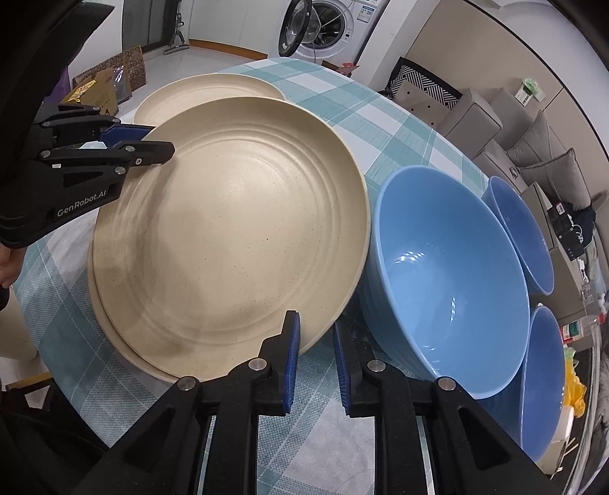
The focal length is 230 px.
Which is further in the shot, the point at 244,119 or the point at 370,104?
the point at 370,104

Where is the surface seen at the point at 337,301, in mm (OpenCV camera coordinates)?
(12, 20, 122)

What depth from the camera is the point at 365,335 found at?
7.00 inches

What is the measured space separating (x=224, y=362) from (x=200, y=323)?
31 millimetres

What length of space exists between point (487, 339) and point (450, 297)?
0.059 m

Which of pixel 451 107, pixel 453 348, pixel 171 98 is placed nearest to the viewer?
pixel 453 348

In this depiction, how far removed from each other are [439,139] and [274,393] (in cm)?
54.0

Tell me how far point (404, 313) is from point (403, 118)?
409mm

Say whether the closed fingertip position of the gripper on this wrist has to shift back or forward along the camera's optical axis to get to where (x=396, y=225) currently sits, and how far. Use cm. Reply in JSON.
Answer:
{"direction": "forward", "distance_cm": 4.7}

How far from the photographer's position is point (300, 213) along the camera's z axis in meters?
0.156

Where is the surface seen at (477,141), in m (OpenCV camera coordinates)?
(0.776, -0.587, 0.802)

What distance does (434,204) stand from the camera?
0.177 m

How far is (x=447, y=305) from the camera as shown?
0.191 meters

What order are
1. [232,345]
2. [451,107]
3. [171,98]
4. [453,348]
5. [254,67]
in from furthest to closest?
[451,107] > [254,67] > [171,98] > [453,348] > [232,345]

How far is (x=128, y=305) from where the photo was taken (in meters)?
0.122

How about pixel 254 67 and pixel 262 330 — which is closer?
pixel 262 330

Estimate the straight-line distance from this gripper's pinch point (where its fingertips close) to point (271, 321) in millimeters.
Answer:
31

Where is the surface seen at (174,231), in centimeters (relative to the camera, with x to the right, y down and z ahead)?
(-10.3, -2.3, 14.8)

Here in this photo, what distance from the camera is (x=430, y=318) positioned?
188 millimetres

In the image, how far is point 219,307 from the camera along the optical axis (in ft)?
0.467

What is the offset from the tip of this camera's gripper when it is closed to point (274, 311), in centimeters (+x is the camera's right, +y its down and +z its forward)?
(-2.7, -0.6, 1.4)

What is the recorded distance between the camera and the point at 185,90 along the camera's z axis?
232mm

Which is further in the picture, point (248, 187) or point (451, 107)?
point (451, 107)

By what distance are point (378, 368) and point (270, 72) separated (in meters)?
0.494

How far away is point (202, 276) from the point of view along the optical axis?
0.145m

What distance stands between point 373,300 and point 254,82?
1.124ft

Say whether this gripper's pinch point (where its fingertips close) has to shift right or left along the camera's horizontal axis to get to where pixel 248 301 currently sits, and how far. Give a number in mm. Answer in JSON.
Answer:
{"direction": "left", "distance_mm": 44}
